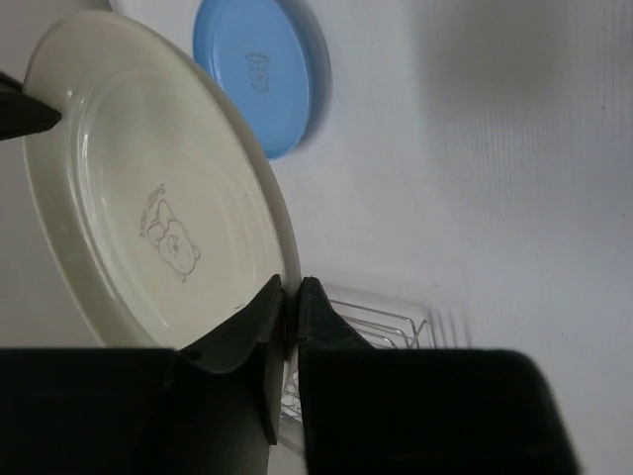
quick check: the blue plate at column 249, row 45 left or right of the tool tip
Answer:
left
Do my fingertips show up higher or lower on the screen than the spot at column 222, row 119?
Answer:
lower
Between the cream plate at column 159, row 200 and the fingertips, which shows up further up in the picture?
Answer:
the cream plate at column 159, row 200
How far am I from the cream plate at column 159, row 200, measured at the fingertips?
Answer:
9.1cm
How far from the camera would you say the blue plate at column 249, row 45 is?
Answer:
45.5cm
